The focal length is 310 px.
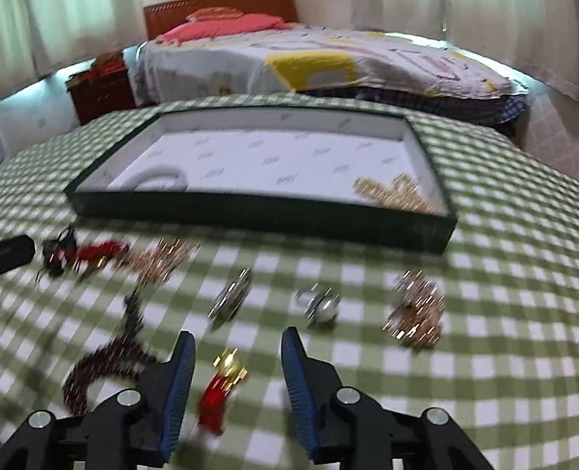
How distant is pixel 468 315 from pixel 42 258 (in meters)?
0.341

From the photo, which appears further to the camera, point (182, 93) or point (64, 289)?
point (182, 93)

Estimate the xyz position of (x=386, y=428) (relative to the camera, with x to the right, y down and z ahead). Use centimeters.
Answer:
(2.7, 4.8, 6.4)

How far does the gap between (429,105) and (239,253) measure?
0.874 m

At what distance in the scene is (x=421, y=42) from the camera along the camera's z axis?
147.2 centimetres

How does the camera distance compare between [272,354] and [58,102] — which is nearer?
[272,354]

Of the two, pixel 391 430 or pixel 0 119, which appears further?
pixel 0 119

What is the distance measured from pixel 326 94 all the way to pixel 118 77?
72.20 inches

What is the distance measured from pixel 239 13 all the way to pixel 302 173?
2.296 metres

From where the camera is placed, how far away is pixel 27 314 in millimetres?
160

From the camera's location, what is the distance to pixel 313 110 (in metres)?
0.359

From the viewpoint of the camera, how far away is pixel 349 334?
0.528 feet

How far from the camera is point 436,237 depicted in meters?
0.197

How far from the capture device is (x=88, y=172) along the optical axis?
261 mm

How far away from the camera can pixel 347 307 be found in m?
0.176

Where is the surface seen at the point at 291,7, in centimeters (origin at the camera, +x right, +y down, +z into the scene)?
(13.9, -220.2, 234.2)

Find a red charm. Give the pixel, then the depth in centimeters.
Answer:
(219, 391), 12.9 centimeters

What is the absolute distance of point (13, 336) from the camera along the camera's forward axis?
0.144 m
